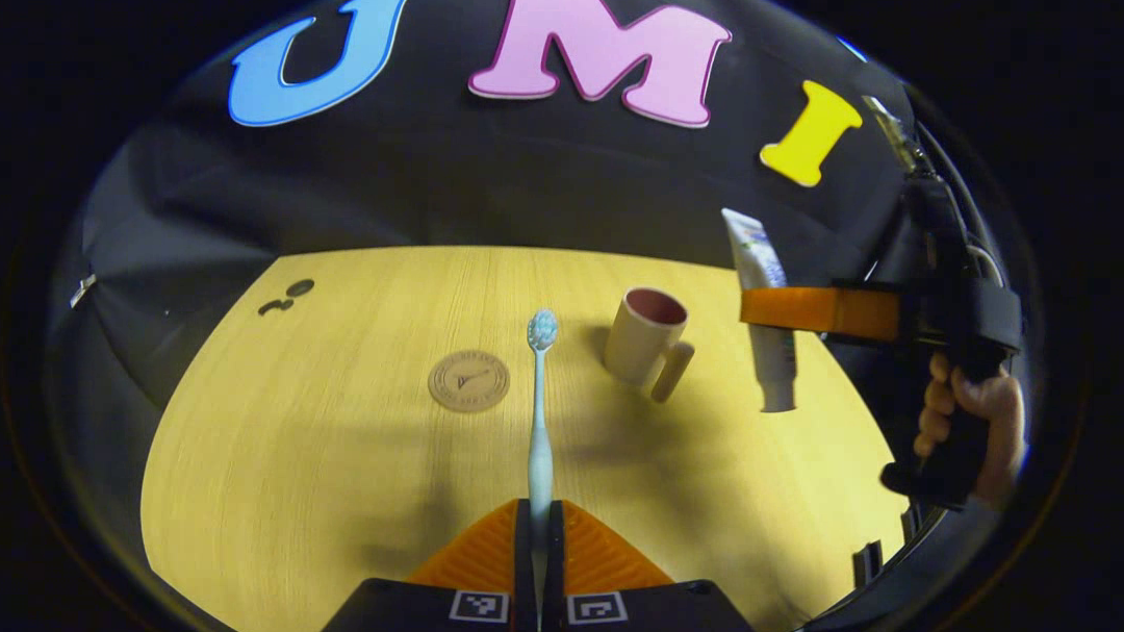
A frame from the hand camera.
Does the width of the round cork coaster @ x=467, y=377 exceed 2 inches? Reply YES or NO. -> YES
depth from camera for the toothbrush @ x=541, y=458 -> approx. 5.0 inches
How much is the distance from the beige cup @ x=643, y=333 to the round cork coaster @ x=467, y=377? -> approx. 7.4 inches
